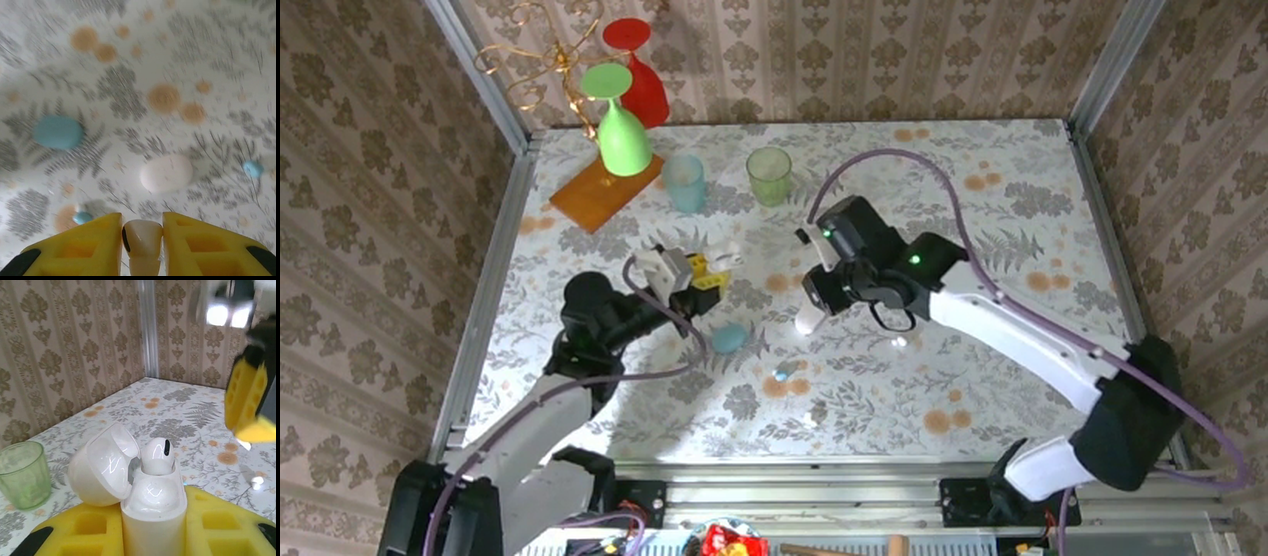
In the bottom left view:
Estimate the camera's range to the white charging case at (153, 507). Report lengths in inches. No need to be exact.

3

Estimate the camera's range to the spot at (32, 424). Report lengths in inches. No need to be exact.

24

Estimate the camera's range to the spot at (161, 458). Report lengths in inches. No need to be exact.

4

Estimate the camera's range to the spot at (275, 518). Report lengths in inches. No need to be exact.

12

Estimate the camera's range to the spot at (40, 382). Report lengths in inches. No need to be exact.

23

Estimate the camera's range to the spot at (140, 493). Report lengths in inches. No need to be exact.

3

